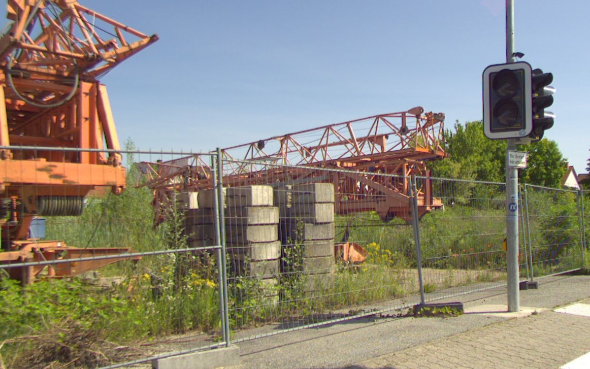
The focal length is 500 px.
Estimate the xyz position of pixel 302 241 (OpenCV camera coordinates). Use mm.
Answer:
(144, 941, 8553)

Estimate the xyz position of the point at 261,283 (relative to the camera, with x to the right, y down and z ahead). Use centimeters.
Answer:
(-53, 153, 806)

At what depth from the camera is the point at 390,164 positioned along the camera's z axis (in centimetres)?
1248

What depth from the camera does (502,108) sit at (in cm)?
690

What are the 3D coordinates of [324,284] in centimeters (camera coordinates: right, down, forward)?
(50, 161, 832)

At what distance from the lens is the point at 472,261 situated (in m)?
15.5

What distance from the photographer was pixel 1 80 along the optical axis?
5.21 meters

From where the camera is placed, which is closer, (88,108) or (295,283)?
(88,108)

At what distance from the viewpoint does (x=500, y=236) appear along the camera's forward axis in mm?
16876

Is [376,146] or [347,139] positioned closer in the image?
[376,146]

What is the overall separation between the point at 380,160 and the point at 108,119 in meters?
7.50

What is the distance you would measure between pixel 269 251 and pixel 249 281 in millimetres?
945

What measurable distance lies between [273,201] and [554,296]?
4889mm

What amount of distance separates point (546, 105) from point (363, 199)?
5840 mm

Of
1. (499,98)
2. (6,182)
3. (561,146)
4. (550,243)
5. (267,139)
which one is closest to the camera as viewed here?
(6,182)

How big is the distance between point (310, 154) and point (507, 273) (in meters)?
6.33

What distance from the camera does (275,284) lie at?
823 cm

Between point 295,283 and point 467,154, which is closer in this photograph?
point 295,283

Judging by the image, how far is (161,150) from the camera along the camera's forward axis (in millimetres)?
4623

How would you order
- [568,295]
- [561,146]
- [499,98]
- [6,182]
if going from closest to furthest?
[6,182], [499,98], [568,295], [561,146]

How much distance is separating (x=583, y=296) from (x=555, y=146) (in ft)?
209

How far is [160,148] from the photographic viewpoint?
4.64m

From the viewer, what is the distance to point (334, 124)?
13.8 metres
